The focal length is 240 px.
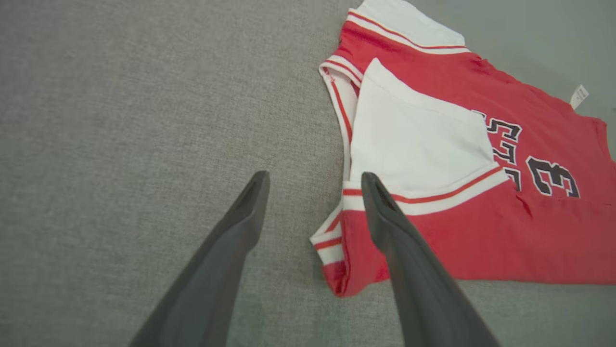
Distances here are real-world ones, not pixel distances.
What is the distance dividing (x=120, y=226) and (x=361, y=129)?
0.158 meters

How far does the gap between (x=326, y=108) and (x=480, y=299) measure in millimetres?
180

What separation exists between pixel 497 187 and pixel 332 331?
0.175 meters

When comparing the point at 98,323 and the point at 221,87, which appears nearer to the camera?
the point at 98,323

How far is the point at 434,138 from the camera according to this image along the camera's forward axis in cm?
19.2

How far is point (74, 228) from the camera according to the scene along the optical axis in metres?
0.112

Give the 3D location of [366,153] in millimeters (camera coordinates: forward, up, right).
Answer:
(169, 9, 43)

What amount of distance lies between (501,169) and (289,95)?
19.3cm

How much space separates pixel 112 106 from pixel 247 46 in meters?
0.101

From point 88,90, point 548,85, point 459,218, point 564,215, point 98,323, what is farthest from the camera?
point 548,85

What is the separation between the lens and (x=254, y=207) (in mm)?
82

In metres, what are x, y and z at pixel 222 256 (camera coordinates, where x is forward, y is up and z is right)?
(0.066, -0.026, -0.024)

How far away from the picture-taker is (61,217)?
4.38 inches

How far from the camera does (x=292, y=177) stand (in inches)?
5.96

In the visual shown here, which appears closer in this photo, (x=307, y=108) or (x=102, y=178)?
(x=102, y=178)

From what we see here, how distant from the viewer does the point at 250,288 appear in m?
0.127

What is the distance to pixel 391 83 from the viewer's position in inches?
8.05

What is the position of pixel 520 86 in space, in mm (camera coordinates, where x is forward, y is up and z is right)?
(284, 100, 268)

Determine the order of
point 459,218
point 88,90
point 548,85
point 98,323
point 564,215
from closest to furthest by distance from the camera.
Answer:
point 98,323 → point 88,90 → point 459,218 → point 564,215 → point 548,85

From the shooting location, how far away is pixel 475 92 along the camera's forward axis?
247 mm

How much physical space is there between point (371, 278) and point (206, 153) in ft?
0.404

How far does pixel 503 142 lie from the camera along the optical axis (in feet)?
0.736
